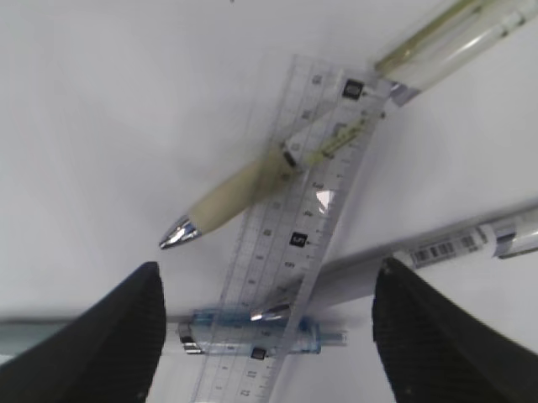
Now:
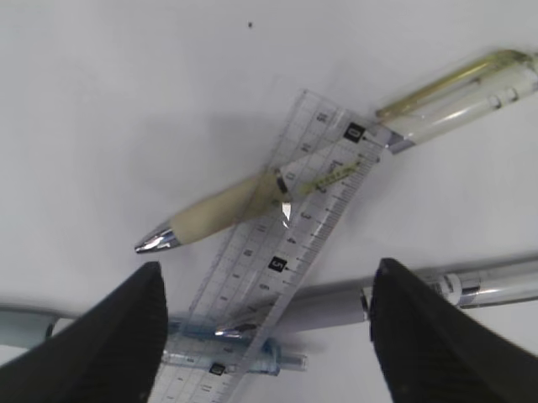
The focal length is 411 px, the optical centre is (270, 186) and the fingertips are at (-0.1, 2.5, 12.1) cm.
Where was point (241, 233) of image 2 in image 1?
[256, 214]
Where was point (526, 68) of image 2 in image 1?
out of view
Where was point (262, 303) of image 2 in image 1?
[291, 281]
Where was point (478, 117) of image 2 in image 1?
[485, 49]
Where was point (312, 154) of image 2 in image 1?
[314, 120]
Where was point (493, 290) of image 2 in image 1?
[531, 235]
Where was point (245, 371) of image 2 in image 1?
[286, 353]
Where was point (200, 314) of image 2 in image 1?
[232, 301]
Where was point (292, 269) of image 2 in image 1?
[314, 242]
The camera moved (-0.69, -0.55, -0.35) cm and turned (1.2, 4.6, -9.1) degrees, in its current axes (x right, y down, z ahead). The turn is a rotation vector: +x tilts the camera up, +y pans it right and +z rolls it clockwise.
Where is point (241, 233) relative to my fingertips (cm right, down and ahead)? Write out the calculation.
In image 1: (256, 214)
Lens distortion: small
Corrected for the turn = (256, 214) rotated by (-1.2, -4.6, 9.1) degrees = (218, 218)
Shift in x = 218 - 241 = -23 px
Pixels from centre = 218 - 270 = -52 px
Depth = (focal length × move right - pixels from centre × move ahead) / shift = (411 × (-0.69) - (-52) × (-0.35)) / (-23) = (-283.59 - 18.2) / (-23) = -301.79 / (-23) = 13.1 cm
Right of the camera = (x - centre x) × depth / focal length = (241 - 270) × 13.1 / 411 = -0.9 cm
Down from the camera = (y - centre y) × depth / focal length = (233 - 186) × 13.1 / 411 = 1.5 cm
From the fingertips = (right, down, depth) - fingertips = (-0.9, 1.5, 13.1) - (-0.1, 2.5, 12.1) = (-0.8, -1.0, 1.0) cm
Between the fingers? maybe
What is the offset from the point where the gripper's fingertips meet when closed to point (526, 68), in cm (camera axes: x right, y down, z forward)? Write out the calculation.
In image 1: out of view, so can't triangulate
Depth ≈ 12.1 cm
Right of the camera ≈ 7.4 cm
Down from the camera ≈ -3.4 cm
From the fingertips = (right, down, depth) - fingertips = (7.4, -3.4, 12.1) - (-0.1, 2.5, 12.1) = (7.5, -5.9, 0.0) cm
Between the fingers? no
